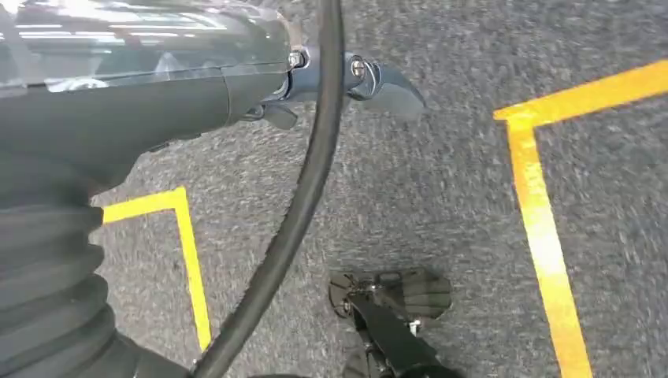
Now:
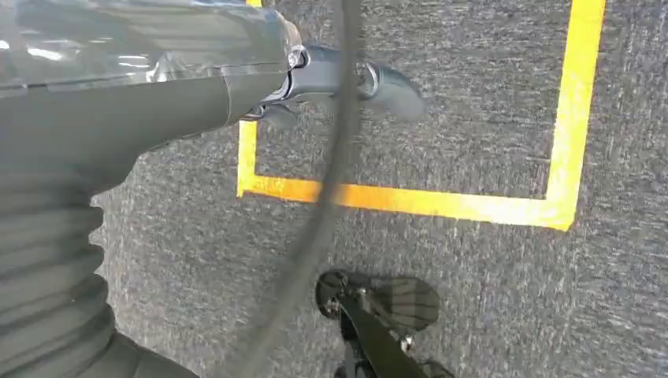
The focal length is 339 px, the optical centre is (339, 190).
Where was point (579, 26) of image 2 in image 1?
out of view
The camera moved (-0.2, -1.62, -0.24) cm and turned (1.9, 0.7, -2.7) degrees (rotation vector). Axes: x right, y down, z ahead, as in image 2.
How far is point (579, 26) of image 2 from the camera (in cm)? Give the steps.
Match in image 1: out of view, so can't triangulate
Depth by eye ≈ 42.5 cm
